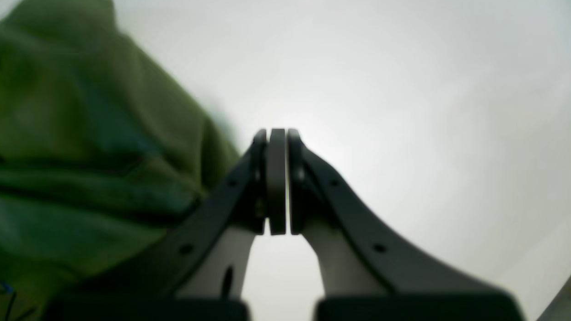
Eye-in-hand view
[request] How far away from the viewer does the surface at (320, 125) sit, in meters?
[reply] 0.227m
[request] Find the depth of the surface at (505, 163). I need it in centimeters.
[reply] 26.9cm
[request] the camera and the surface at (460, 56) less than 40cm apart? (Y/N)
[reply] Y
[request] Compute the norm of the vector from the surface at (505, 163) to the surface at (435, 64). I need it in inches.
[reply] 5.4in
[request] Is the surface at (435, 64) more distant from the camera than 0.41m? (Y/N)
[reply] N
